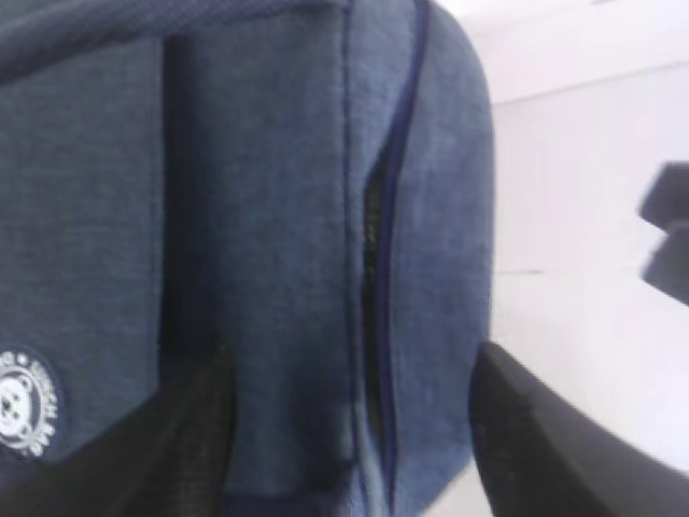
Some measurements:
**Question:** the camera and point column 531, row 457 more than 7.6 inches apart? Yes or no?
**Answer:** no

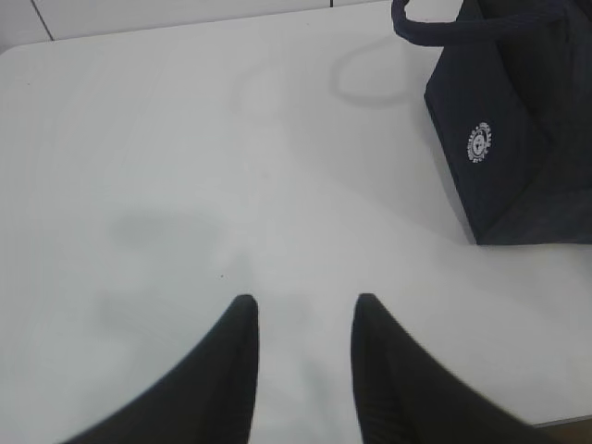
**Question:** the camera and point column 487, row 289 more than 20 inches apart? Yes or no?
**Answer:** no

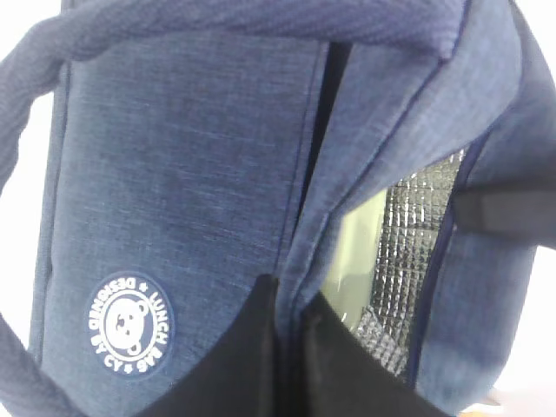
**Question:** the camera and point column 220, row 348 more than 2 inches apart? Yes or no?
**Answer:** yes

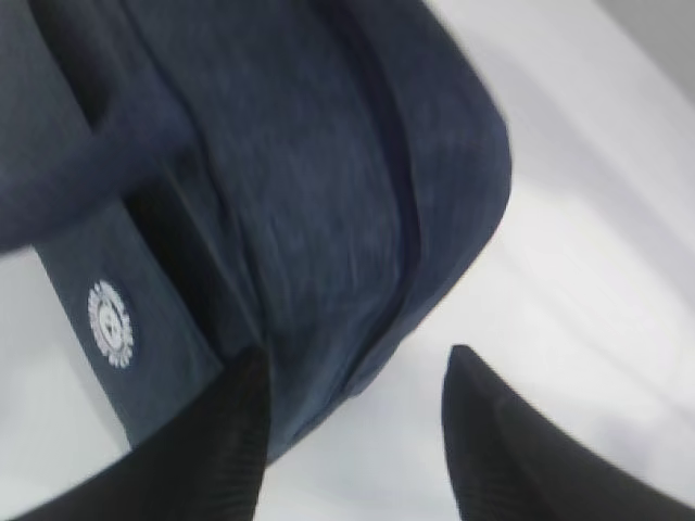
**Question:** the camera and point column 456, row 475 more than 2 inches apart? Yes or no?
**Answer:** yes

